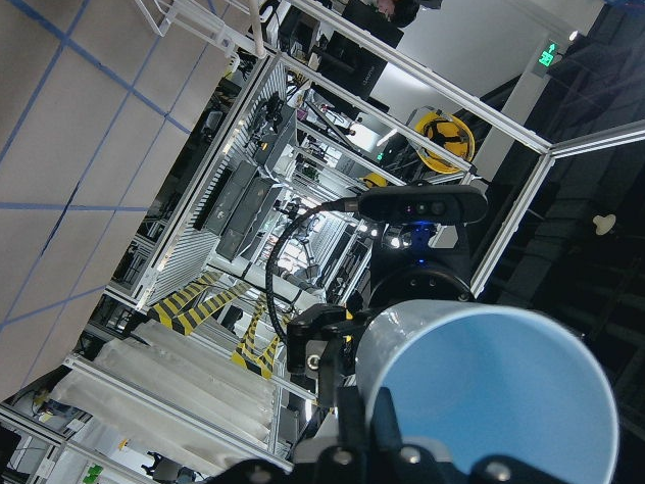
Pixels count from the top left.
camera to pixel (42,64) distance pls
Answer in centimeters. 58.2 centimeters
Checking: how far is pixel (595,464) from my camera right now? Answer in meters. 0.161 meters
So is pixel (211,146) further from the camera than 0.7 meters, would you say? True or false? true
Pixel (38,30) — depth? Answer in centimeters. 54.5 centimeters
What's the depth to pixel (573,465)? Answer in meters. 0.168 meters
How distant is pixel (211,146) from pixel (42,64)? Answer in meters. 1.253 meters
